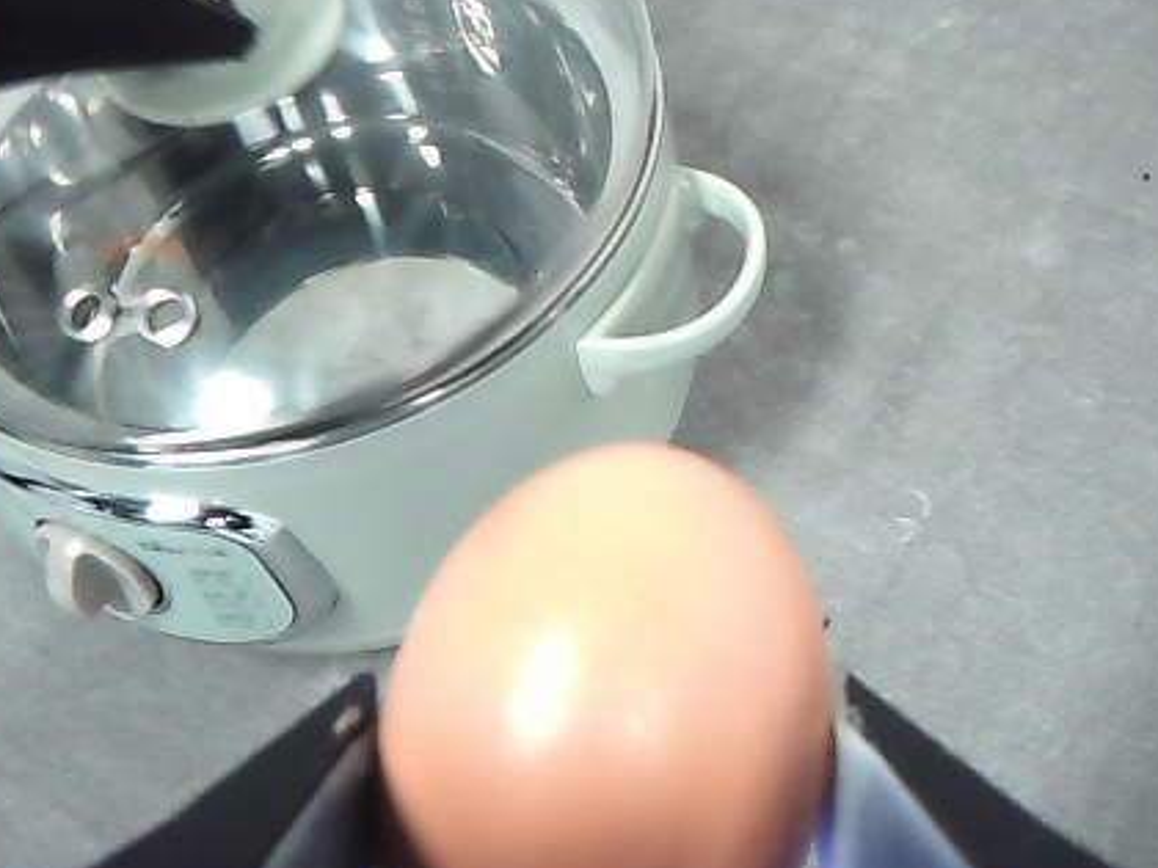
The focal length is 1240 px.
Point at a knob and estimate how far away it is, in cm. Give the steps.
Pixel: (92, 577)
Opposite edges: (43, 558), (158, 604)
Size in pixels = √((158 − 43)² + (604 − 558)²) = 124 px
Actual size ≈ 3.3 cm
Distance from the camera = focal length × actual size ÷ size in pixels = 1240 × 3.3 ÷ 124 = 33.0 cm
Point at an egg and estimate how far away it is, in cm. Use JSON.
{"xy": [607, 728], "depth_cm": 9.9}
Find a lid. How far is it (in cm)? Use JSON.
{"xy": [277, 246], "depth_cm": 48.8}
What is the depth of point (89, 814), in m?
0.409
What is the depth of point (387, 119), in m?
0.456
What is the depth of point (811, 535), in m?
0.434
